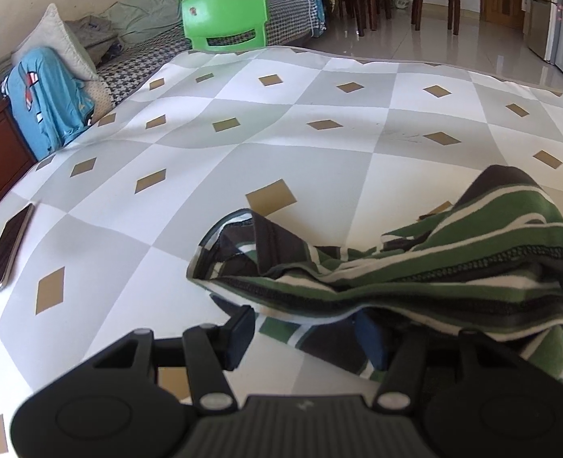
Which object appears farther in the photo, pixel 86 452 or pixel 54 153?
pixel 54 153

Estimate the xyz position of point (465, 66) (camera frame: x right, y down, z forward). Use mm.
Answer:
(1052, -980, 1335)

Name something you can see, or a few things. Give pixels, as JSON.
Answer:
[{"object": "striped garment", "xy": [439, 271]}]

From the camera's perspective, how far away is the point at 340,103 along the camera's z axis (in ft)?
1.63

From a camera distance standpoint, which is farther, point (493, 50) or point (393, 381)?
point (493, 50)

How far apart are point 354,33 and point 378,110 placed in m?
1.93

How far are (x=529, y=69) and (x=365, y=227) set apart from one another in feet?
7.48

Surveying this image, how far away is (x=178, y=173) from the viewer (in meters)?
0.36

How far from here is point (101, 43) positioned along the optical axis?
0.83m

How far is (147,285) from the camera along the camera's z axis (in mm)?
247

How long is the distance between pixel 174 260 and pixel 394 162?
24.7 cm

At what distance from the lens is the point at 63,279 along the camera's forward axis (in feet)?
0.82

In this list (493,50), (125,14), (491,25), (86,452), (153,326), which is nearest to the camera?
(86,452)

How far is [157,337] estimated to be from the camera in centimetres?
21.5

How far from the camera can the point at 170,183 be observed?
34.5 centimetres

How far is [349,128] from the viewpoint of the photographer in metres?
0.41

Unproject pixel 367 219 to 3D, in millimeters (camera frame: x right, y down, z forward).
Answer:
(77, -9, 261)
